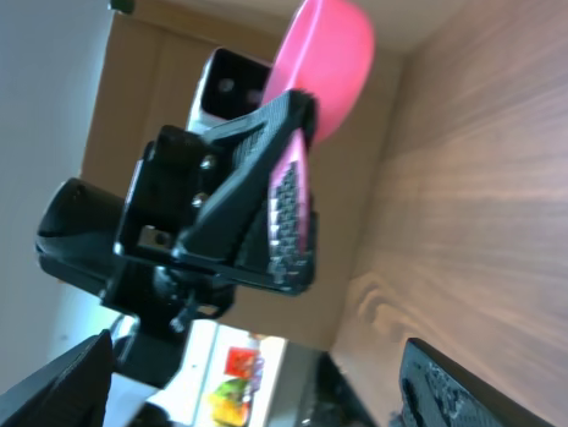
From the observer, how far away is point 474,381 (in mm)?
74

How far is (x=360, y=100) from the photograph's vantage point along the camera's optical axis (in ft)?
3.327

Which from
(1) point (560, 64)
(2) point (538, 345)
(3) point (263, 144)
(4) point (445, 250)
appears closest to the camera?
(3) point (263, 144)

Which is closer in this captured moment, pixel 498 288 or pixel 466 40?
pixel 498 288

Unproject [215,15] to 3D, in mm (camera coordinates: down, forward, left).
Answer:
(-489, 961, 170)

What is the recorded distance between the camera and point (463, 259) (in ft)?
1.949

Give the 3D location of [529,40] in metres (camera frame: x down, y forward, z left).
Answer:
(-0.239, 0.565, -0.339)

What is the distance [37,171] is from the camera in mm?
2089

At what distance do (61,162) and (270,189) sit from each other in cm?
232.3

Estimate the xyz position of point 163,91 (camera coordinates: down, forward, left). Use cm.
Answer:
(-29.8, 94.3, 29.5)

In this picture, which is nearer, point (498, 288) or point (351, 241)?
point (498, 288)

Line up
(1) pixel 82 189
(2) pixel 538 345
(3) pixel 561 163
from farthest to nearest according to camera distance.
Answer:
1. (3) pixel 561 163
2. (2) pixel 538 345
3. (1) pixel 82 189

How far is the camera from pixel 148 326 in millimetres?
272

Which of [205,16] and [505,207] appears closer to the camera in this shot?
[505,207]

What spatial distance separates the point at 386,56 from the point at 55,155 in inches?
73.49

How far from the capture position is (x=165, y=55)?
0.942m

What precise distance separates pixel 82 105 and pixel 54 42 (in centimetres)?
36.4

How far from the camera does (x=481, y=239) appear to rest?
0.566 metres

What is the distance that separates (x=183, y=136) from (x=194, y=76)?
82.6cm

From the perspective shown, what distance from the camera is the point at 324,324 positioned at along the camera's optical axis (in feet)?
3.430

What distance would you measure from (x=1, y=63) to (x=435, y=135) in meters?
2.287

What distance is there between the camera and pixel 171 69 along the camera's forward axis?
3.100 ft

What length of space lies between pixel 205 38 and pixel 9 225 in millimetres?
1834
